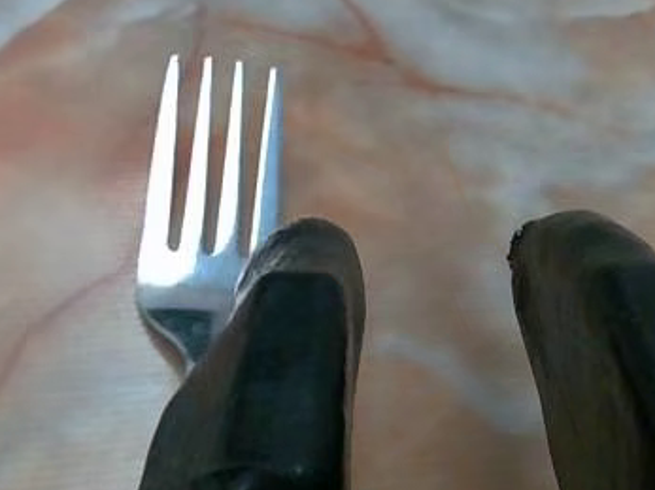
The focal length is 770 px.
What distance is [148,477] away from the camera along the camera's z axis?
0.071 metres

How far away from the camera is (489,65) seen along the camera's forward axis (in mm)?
183

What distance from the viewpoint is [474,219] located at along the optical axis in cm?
15.3

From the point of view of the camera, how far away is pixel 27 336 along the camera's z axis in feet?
0.393

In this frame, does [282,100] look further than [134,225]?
Yes

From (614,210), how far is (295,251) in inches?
3.60

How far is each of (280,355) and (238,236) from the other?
0.225 ft

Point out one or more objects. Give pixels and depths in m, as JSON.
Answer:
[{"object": "fork", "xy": [197, 206], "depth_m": 0.140}]

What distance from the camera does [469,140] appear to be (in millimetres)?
166

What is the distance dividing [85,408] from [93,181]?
44mm

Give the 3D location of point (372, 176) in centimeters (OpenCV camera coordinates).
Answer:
(0.9, -1.4, 15.4)

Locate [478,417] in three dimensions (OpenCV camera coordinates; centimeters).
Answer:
(2.5, 2.9, 12.6)

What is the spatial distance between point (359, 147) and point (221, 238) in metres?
0.038

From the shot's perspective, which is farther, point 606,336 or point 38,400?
point 38,400

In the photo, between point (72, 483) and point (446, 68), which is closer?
point (72, 483)

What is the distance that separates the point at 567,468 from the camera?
9.1 centimetres

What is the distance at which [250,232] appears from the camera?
13.8 centimetres

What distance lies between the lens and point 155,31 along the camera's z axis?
0.548 feet
